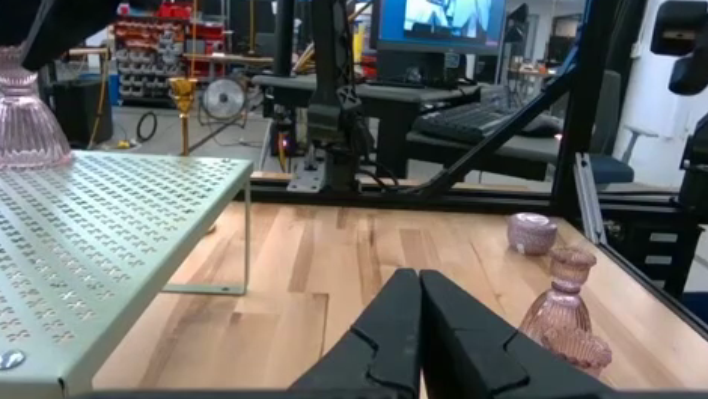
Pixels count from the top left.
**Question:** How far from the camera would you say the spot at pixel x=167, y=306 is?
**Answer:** 374 millimetres

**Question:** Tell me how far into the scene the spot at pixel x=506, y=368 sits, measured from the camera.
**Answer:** 62 millimetres

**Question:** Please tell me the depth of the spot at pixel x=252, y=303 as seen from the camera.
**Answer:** 380 millimetres

